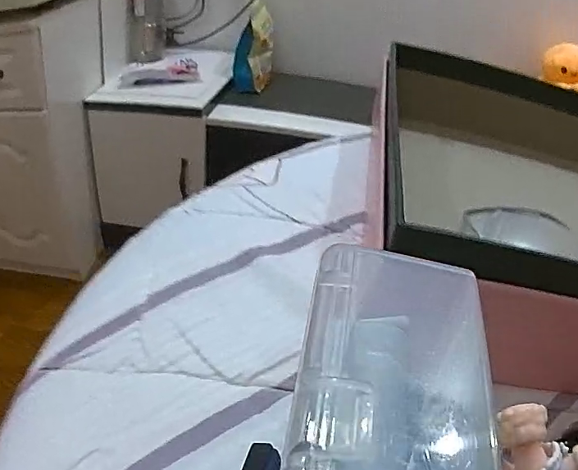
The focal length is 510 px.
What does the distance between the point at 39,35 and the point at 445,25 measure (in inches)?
37.80

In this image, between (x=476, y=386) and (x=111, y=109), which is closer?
(x=476, y=386)

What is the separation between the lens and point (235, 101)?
1.163 metres

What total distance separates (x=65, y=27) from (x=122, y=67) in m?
0.283

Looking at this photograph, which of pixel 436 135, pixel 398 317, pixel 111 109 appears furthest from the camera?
pixel 111 109

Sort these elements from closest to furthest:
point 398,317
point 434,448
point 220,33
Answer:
1. point 434,448
2. point 398,317
3. point 220,33

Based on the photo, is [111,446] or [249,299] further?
[249,299]

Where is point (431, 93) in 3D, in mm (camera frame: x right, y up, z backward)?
(97, 102, -338)

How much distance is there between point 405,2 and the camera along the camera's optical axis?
3.937 ft

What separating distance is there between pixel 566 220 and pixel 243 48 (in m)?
1.028

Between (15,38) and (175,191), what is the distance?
0.531m

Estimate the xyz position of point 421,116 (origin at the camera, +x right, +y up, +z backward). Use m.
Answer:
(0.092, 0.087, -0.346)

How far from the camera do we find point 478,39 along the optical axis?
121.4 cm

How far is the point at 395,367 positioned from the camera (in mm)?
92

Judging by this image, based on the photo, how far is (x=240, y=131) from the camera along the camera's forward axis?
3.578ft

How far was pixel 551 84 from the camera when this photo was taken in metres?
0.323

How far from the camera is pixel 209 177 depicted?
1181mm

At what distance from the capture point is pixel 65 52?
0.956 m

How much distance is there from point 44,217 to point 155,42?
529 millimetres

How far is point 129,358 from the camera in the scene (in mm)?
166

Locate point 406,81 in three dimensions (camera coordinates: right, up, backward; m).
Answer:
(0.078, 0.109, -0.337)

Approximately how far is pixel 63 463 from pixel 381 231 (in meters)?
0.125

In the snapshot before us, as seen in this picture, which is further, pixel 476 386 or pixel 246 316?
pixel 246 316
